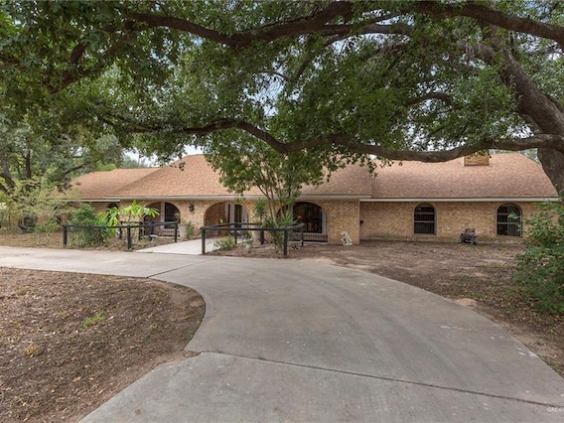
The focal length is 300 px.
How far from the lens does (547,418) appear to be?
8.18 ft

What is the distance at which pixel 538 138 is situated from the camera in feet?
21.3

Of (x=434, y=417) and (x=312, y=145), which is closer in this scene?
(x=434, y=417)

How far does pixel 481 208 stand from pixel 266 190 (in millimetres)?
10714

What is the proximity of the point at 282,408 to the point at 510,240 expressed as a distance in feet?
53.4

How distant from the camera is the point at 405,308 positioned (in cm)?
526

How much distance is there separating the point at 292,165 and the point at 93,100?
6150 millimetres

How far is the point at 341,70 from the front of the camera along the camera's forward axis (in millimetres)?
7404

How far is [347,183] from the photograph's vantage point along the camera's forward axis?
49.8 ft

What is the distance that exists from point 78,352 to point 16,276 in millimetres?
6009

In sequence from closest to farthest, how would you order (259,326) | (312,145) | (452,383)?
(452,383) < (259,326) < (312,145)

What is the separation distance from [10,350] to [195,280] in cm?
352

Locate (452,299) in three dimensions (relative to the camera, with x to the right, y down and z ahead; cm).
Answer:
(331, 171, 583)

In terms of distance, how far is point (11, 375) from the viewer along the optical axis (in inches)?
136

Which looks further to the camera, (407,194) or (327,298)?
(407,194)

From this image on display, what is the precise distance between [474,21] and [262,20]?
445 cm

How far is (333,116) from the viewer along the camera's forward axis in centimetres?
742

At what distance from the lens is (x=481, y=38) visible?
7.69 m

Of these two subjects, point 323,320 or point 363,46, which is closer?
point 323,320

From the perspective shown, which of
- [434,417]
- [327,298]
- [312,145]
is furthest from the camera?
[312,145]

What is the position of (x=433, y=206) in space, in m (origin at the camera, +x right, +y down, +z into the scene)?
(7.96, -0.28, 15.76)

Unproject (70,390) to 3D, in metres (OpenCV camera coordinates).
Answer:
(-2.13, 1.82, 3.09)

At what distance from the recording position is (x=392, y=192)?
628 inches
